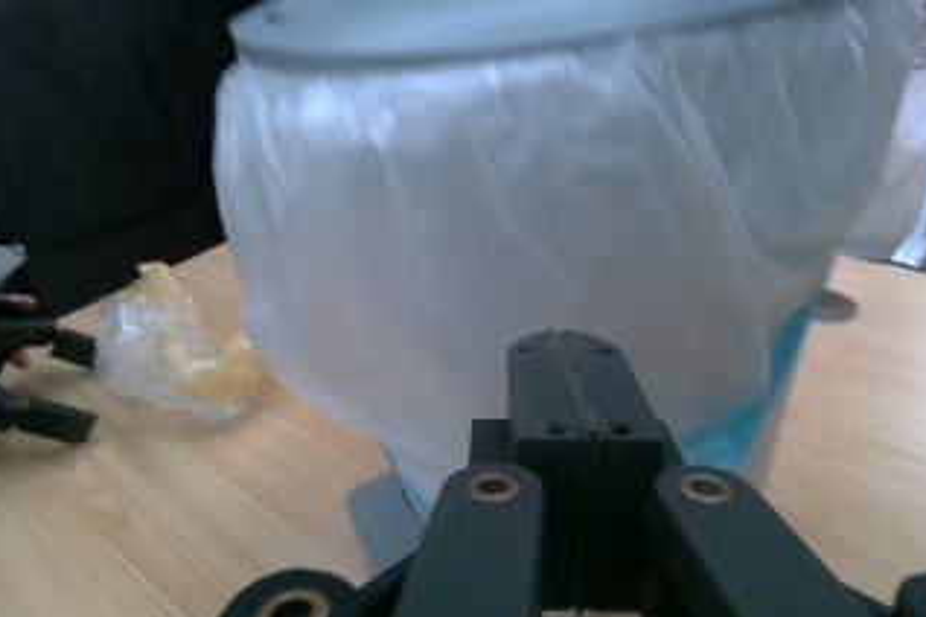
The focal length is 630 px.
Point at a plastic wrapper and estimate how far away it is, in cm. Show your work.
Location: (161, 365)
Opposite edges: (105, 298), (236, 414)
Span in pixels = √((236 − 105)² + (414 − 298)²) = 175 px
Real span ≈ 11.0 cm
Depth = focal length × real span / span in pixels = 630 × 11.0 / 175 = 39.6 cm
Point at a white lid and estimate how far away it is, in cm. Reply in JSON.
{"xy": [289, 33], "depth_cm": 16.4}
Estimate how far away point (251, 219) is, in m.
0.175
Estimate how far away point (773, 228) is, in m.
0.165
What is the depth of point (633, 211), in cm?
14.6
